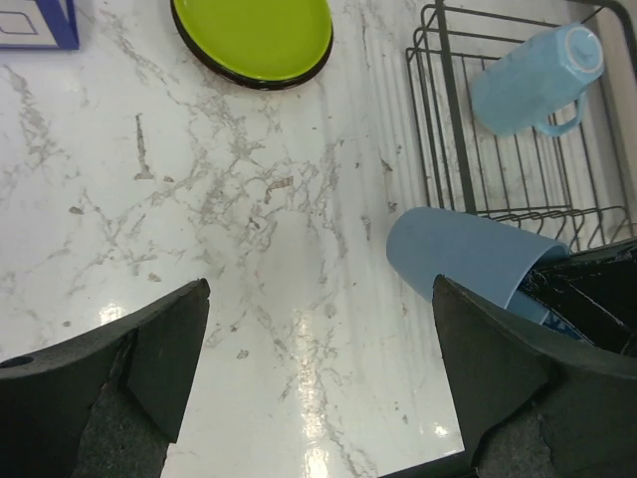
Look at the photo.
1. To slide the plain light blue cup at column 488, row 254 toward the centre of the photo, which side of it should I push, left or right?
Right.
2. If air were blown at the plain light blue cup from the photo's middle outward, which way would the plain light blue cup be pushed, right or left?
Right.
